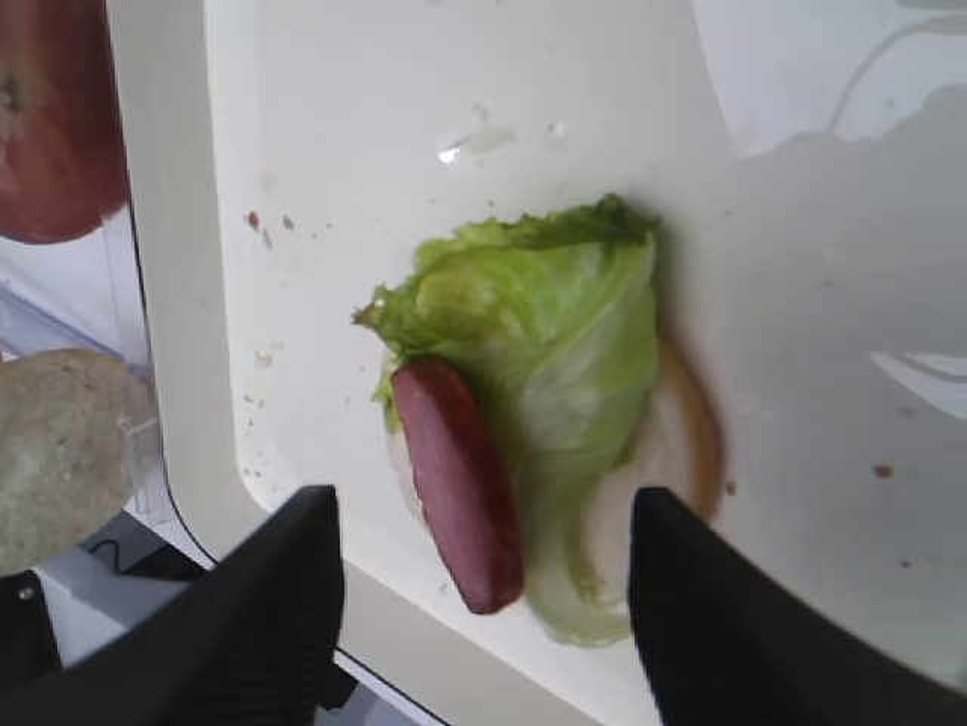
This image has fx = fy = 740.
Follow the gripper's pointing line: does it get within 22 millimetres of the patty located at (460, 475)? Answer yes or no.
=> Yes
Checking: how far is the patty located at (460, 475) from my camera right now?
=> 156 millimetres, roughly.
